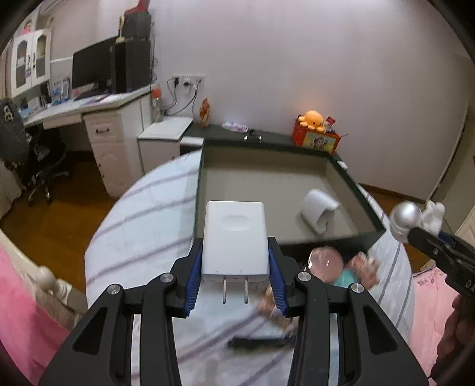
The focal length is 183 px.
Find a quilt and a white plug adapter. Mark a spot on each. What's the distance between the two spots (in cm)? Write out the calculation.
Quilt: pixel (142, 225), depth ~ 23.4 cm
White plug adapter: pixel (235, 242), depth ~ 10.3 cm
Offset in the image plane ~ 13.0 cm
Depth offset = 23.4 - 10.3 = 13.1 cm
Distance = sqrt(offset in the image plane**2 + depth offset**2) = sqrt(13.0**2 + 13.1**2) = 18.5 cm
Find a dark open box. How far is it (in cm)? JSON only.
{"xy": [347, 180], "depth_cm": 30.6}
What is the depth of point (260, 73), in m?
1.082
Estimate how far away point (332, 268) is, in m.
0.166
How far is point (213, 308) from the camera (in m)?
0.167
